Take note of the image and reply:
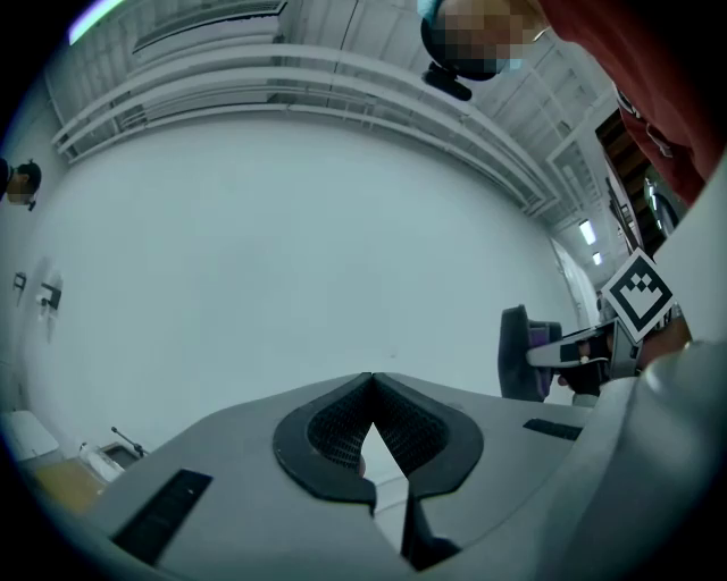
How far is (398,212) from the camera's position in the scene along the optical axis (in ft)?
2.52

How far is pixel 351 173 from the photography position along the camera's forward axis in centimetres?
79.0

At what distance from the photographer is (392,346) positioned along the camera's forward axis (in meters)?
0.52

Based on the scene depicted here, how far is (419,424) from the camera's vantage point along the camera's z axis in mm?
65

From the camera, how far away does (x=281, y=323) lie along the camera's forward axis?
1.459 ft

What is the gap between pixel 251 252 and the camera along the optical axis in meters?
0.49

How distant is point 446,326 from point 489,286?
0.41 metres

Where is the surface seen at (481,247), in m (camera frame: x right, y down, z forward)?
(0.687, -0.250, 0.903)

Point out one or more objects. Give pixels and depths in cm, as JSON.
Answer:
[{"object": "bare wall", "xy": [284, 250], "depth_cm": 52.7}]

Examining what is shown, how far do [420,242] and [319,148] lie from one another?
802mm

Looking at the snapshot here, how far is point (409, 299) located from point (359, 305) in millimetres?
190

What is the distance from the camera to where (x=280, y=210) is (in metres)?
0.58

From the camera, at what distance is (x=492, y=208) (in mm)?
1231

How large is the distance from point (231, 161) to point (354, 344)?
1028 mm

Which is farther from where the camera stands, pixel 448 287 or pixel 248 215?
pixel 448 287

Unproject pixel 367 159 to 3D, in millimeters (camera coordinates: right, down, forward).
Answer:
(6, -784, 886)

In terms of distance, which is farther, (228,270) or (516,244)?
(516,244)

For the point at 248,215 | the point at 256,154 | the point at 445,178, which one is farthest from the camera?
the point at 445,178
